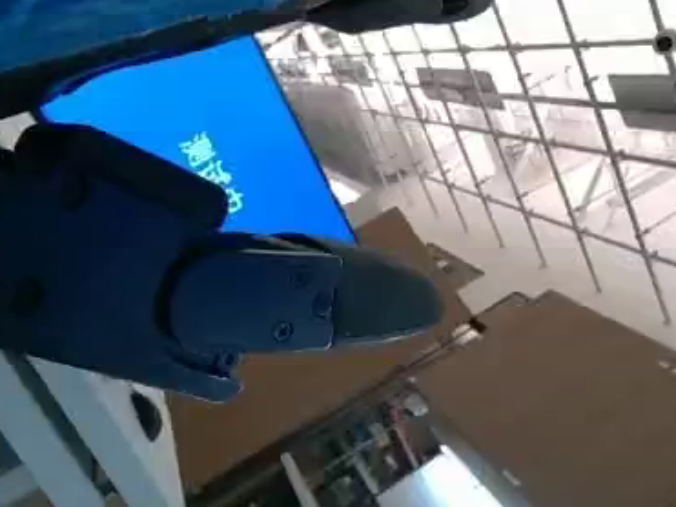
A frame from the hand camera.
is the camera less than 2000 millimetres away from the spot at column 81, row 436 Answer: yes
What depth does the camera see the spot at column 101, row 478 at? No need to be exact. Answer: 106 centimetres
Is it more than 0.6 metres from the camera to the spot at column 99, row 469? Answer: yes
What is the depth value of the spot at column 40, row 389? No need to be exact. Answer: 99 centimetres
